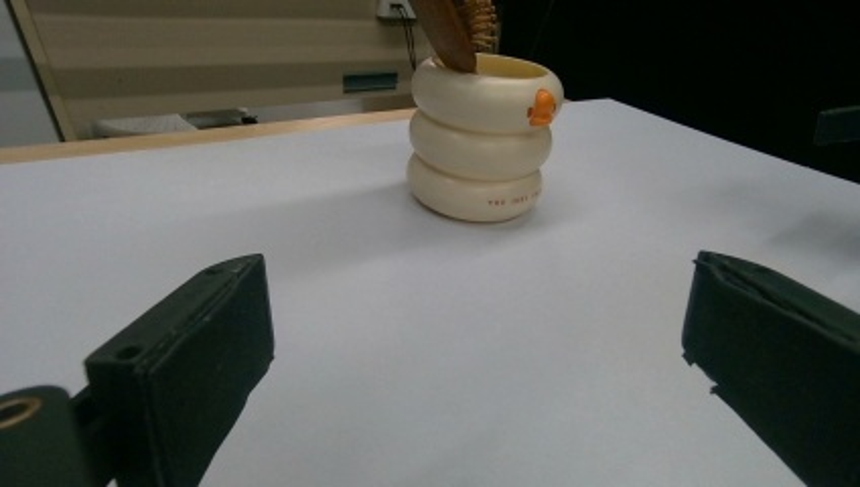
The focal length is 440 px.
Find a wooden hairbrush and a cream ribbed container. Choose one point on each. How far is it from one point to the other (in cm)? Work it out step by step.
Wooden hairbrush: at (457, 21), depth ≈ 24.2 cm
Cream ribbed container: at (485, 114), depth ≈ 26.7 cm
Difference in the image plane ≈ 4.8 cm
Depth difference = 26.7 - 24.2 = 2.5 cm
Straight-line distance = √(difference in the image plane² + depth difference²) = √(4.8² + 2.5²) = 5.4 cm
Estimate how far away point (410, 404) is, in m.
0.183
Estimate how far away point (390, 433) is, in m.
0.171
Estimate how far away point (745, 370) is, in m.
0.076
